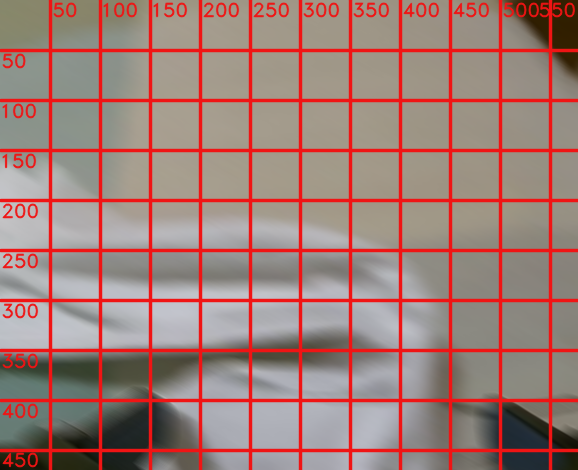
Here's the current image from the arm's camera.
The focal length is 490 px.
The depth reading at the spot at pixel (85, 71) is 30.7 cm.
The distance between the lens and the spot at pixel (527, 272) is 21.3 cm.
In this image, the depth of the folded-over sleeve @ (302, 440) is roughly 14.1 cm.
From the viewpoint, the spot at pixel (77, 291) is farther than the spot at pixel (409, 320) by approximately 3.0 cm.
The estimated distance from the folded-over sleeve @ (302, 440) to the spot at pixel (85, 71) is 28.2 cm.
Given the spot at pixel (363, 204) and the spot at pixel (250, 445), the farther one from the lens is the spot at pixel (363, 204).
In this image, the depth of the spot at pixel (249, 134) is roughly 26.6 cm.
